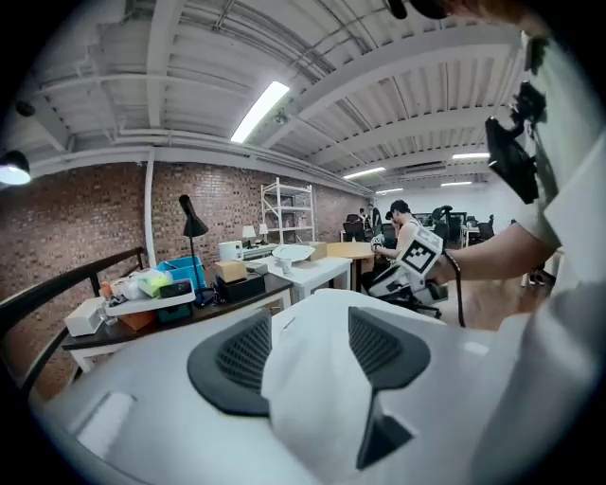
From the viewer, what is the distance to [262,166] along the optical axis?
2.979 m

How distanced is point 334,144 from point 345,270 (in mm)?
3154

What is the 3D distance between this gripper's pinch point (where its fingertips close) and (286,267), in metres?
0.817

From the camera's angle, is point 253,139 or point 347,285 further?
point 253,139

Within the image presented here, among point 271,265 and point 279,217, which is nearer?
point 271,265

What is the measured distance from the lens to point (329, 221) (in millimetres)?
4752

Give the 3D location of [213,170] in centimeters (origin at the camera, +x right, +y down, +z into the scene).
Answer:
(-177.4, -131.9, 228.9)

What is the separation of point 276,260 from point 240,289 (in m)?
0.634

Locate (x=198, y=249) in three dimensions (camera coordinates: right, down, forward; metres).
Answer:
(-1.908, 0.181, 2.168)

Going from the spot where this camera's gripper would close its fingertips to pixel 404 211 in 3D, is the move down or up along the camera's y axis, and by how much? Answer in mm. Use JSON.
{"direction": "up", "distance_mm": 327}

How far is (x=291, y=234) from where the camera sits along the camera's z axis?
357.2cm

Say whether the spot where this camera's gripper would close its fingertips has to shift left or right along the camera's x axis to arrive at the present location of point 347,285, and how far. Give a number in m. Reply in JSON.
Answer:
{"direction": "right", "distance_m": 0.340}

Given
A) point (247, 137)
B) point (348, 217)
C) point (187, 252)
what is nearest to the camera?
point (187, 252)

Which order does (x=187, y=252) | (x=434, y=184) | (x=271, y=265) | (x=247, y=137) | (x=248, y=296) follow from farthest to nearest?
(x=434, y=184) → (x=247, y=137) → (x=187, y=252) → (x=271, y=265) → (x=248, y=296)

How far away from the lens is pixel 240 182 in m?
2.678

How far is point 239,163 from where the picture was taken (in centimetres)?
260.4

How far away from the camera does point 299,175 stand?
3746mm

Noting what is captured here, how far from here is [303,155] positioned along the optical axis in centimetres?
354.4

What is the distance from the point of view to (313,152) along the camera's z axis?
135.11 inches

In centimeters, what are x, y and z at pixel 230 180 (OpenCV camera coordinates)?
(-151.8, -117.3, 253.9)

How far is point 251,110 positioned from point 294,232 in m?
2.761

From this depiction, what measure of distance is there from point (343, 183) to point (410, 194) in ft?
9.007

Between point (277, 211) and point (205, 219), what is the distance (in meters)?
1.376

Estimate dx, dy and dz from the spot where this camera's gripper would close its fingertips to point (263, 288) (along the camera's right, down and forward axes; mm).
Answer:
(-233, 203, 598)

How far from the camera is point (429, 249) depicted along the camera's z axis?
21.8 centimetres

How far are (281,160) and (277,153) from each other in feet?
0.968

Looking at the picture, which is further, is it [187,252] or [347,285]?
[187,252]
